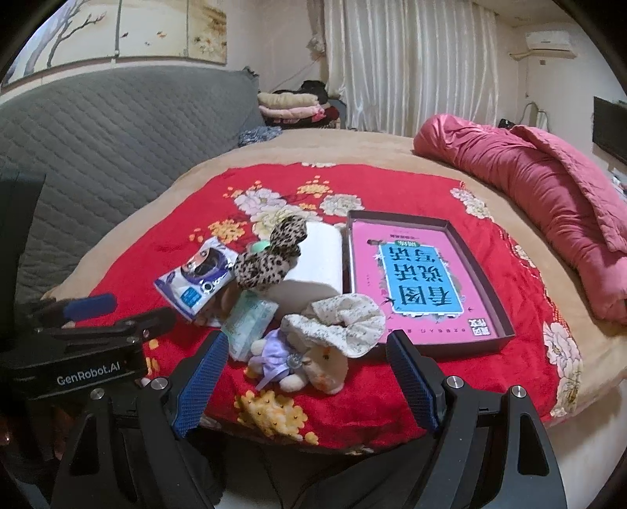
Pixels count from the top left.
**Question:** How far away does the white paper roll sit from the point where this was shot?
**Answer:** 286 millimetres

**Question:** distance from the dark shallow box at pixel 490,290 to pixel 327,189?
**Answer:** 483 millimetres

